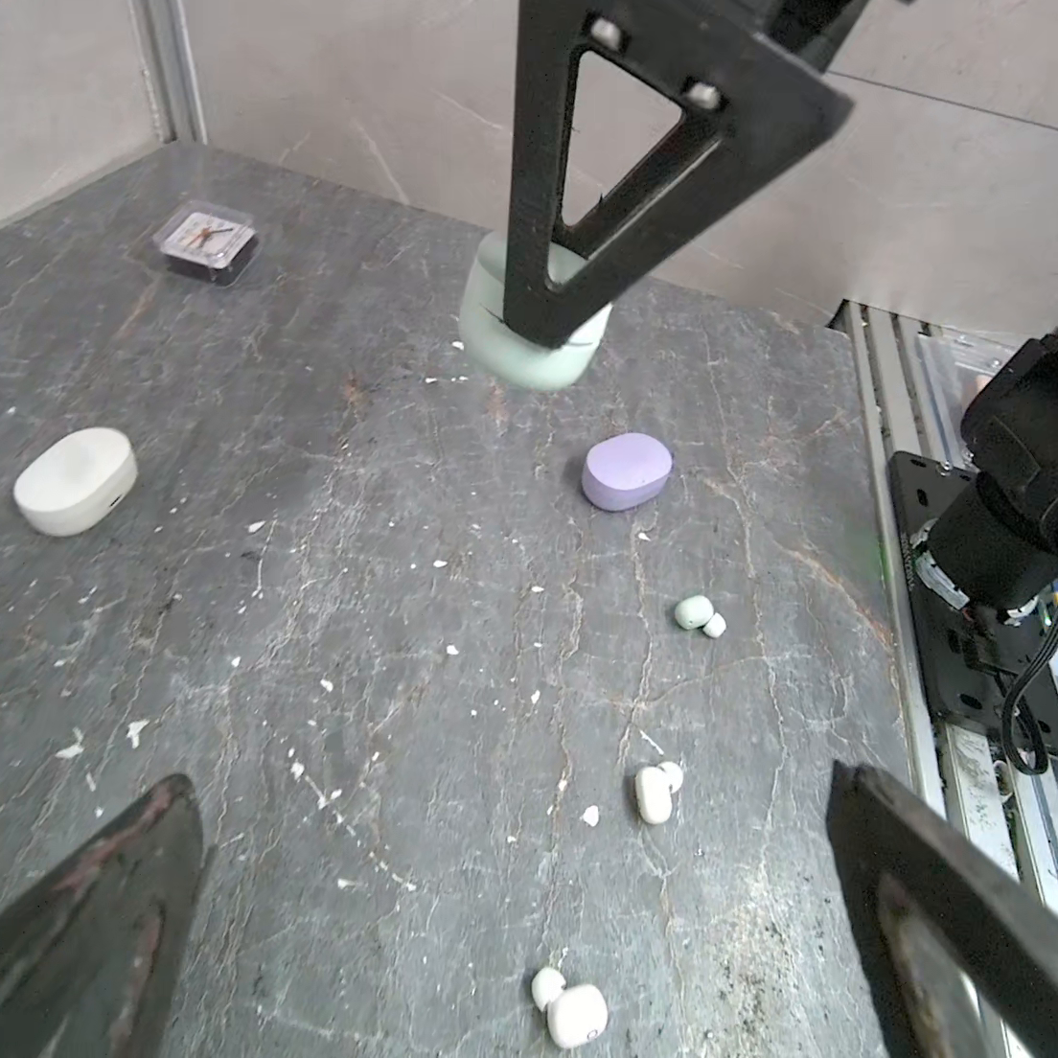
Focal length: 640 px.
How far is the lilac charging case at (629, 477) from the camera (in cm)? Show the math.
Real size ≈ 4.4 cm
Edges: (613, 437), (640, 504)
Size in the image = sqrt((640 - 613)^2 + (504 - 437)^2) = 72 px
Distance from the camera = focal length * real size / size in the image = 640 * 4.4 / 72 = 39.1 cm
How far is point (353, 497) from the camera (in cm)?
38.7
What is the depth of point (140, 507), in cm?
36.1
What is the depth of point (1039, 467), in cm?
31.3
